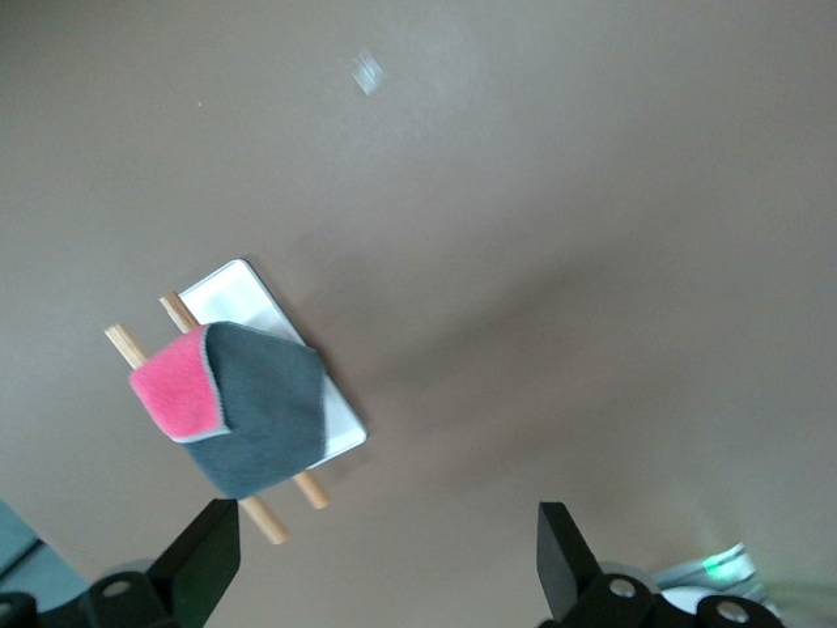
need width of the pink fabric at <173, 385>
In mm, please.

64

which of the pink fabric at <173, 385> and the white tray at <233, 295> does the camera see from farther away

white tray

